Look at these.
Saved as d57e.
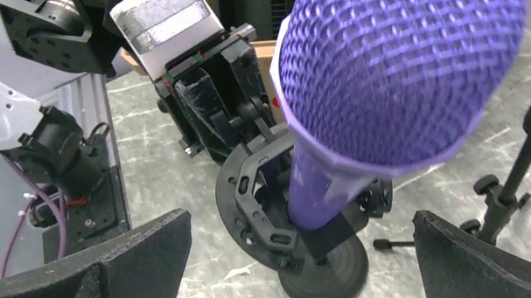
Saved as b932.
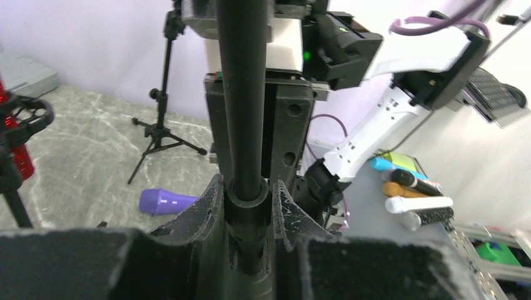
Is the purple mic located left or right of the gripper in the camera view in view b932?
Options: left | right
left
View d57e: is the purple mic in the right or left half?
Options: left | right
right
